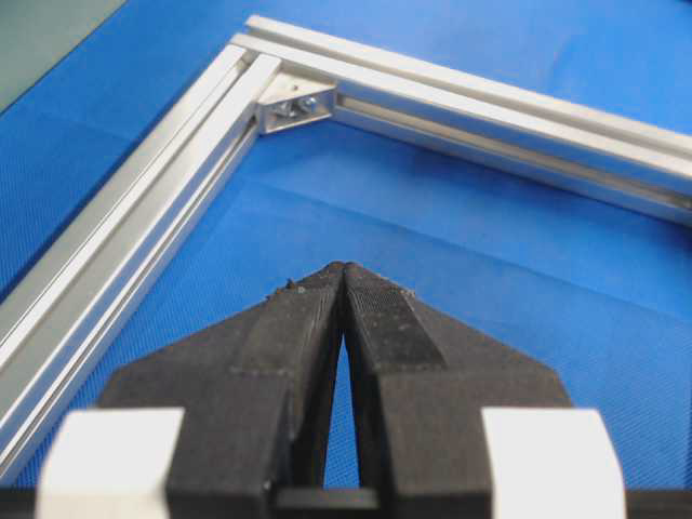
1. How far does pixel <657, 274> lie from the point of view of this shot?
Around 290 millimeters.
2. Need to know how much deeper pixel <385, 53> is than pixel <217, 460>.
Around 263 millimeters.
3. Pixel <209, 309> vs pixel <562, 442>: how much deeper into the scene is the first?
Around 200 millimeters.
